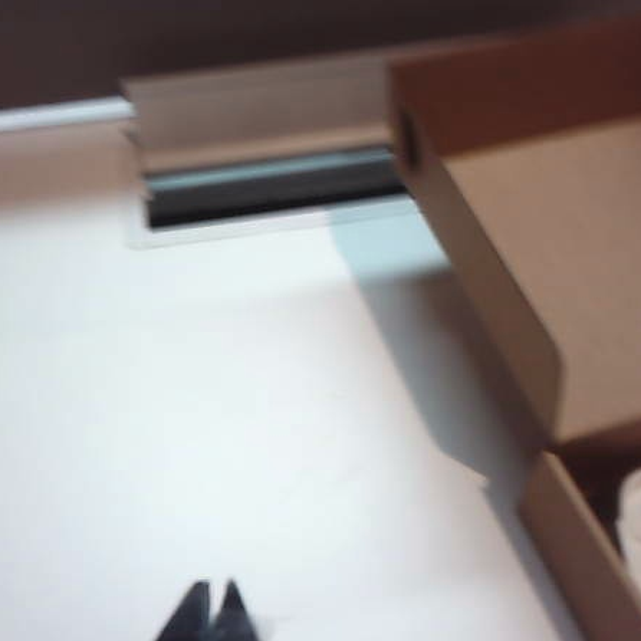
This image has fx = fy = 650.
Question: How far across, left or right, is the lid located at [562, 160] from the jaws?
Answer: 6.8 in to the right

Question: How far in front of the end effector tip, along its axis, is the lid located at [562, 160]?
Answer: 13.0 in

